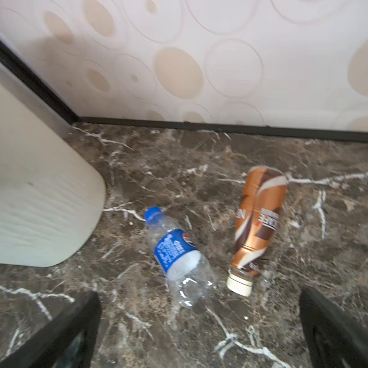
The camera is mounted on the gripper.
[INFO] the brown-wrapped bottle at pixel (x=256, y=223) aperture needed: 4.9 cm
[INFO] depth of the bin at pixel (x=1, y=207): 27.1 cm
